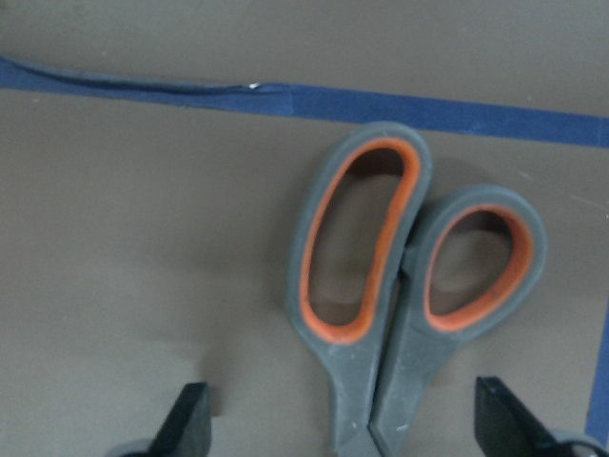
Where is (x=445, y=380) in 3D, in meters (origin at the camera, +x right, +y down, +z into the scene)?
(0.048, 0.052, 0.153)

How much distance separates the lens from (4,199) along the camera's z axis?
0.437 feet

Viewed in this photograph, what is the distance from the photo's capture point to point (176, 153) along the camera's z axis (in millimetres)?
136

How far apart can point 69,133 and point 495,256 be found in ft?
0.46

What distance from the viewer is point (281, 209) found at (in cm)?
14.0

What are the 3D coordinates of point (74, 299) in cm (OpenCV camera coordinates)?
(-7.3, 2.2, 13.9)

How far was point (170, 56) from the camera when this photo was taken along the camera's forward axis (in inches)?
5.19

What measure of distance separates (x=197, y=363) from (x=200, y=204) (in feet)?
0.17

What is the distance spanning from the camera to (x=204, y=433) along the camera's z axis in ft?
0.45

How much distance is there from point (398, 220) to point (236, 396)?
0.258 feet

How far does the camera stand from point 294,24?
13.4 centimetres

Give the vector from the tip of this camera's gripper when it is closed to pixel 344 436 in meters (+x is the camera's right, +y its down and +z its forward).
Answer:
(0.001, 0.010, -0.016)

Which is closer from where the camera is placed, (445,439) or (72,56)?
(72,56)

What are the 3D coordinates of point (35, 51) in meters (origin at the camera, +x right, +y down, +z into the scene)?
(-0.079, -0.052, 0.129)

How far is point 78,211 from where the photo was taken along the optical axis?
13.6 cm

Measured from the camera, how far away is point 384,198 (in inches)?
5.61

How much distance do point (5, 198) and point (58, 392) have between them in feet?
0.21

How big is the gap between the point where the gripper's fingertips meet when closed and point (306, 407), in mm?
16

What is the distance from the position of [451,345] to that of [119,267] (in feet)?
0.35

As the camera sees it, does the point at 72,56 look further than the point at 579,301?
No

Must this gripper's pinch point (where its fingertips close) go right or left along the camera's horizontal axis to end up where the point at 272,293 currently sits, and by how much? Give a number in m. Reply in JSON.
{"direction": "left", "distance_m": 0.023}

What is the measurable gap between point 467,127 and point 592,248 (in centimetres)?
6.1

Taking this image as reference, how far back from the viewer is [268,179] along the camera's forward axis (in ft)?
0.46
